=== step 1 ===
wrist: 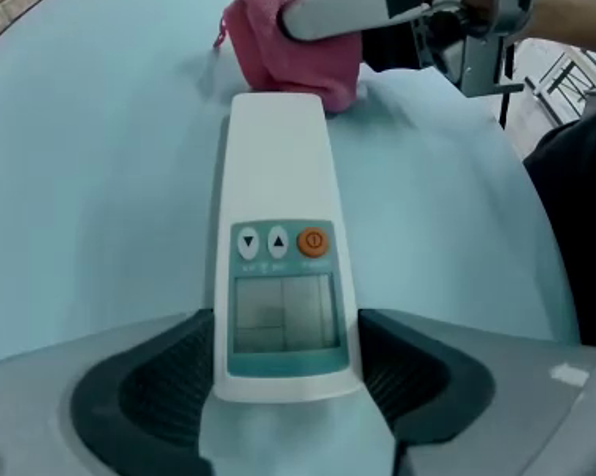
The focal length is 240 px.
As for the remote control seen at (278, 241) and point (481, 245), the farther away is point (481, 245).
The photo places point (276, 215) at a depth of 4.1 in.
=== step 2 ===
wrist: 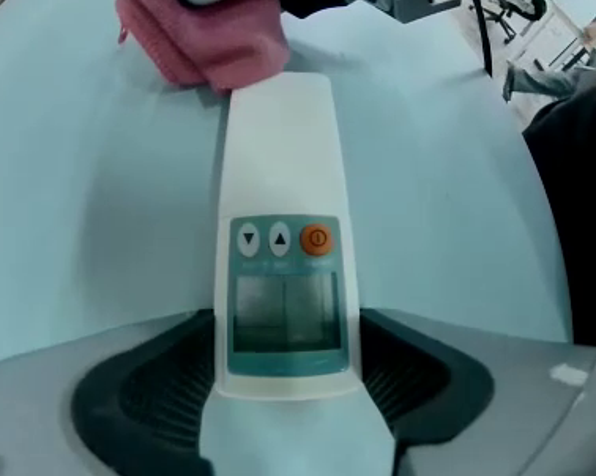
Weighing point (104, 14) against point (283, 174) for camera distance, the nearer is point (283, 174).
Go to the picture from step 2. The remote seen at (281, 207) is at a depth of 4.4 in.
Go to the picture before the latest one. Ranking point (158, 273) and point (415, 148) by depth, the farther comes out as point (415, 148).
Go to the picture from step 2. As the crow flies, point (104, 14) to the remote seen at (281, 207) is 10.6 in.
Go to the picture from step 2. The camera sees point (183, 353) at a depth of 2.7 in.
